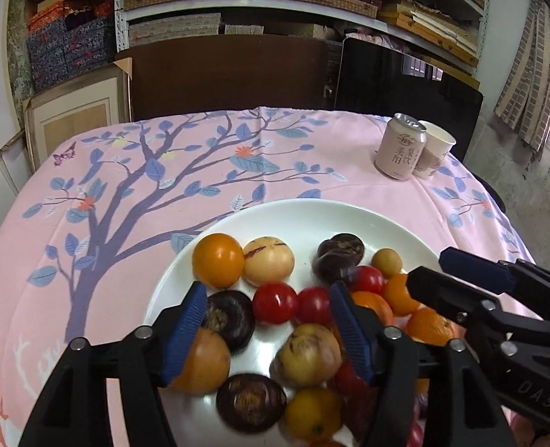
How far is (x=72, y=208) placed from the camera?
22.4cm

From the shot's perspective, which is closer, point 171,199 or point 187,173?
point 171,199

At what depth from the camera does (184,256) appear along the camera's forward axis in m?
0.162

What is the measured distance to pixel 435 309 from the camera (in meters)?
0.091

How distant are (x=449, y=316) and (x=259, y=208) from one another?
16.3 centimetres

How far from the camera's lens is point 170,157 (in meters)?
0.305

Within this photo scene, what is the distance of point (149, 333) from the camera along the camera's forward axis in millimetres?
71

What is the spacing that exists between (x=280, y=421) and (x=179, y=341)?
0.320ft

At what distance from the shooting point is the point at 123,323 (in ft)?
0.494

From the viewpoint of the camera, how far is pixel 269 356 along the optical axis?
0.148 m

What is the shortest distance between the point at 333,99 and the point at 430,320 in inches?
40.27

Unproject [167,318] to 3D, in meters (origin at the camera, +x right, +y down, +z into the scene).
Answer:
(-0.043, 0.038, 0.084)

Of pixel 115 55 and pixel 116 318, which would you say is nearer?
pixel 116 318

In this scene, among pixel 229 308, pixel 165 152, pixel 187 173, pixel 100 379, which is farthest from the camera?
pixel 165 152

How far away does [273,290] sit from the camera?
14.9 centimetres

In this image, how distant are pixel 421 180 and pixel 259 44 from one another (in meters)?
0.817

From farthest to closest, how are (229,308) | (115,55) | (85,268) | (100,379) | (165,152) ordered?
(115,55)
(165,152)
(85,268)
(229,308)
(100,379)

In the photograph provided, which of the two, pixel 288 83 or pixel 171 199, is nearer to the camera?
pixel 171 199

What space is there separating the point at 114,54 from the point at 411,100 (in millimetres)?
1364

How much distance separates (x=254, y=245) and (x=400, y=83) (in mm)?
1087

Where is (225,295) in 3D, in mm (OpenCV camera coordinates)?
(-33, 48, 151)

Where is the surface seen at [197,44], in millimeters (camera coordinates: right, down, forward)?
(-295, -705, 706)

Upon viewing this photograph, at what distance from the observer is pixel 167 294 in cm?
14.4
